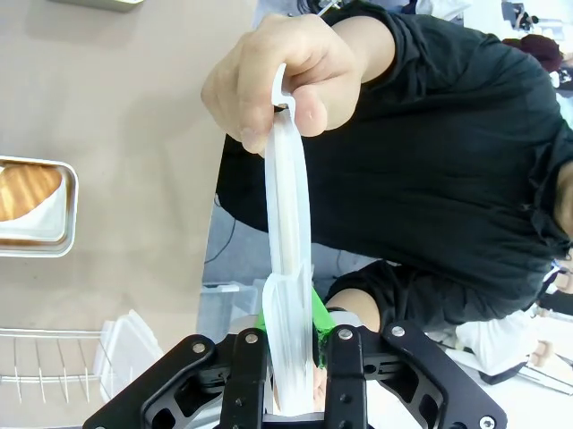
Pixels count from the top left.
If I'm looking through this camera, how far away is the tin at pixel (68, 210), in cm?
40.2 cm.
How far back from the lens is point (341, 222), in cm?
54.2 cm.
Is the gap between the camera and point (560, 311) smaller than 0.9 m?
No.
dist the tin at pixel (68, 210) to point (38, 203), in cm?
5.4 cm.
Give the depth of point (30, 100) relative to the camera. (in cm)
33.8 cm.
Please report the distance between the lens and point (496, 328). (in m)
2.297 m.
